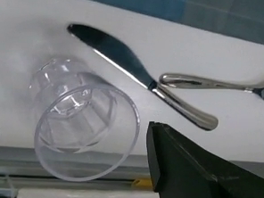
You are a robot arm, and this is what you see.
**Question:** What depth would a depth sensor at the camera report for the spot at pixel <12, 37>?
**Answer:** I'd estimate 29.4 cm.

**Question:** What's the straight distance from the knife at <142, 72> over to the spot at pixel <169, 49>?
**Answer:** About 3.7 cm apart.

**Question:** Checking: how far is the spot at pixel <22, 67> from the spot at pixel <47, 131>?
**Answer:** It comes to 7.3 cm.

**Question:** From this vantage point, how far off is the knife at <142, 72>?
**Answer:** Around 36.4 cm.

